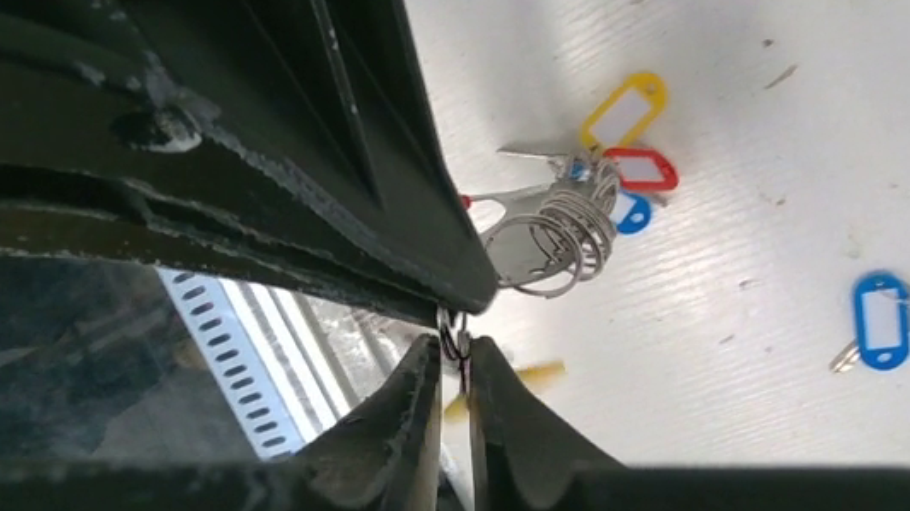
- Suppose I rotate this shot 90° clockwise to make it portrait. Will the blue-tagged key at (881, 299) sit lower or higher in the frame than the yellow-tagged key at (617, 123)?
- Lower.
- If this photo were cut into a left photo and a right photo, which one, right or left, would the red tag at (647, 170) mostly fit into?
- Right.
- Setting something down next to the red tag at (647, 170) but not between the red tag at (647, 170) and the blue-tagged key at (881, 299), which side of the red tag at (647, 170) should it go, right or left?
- Left.
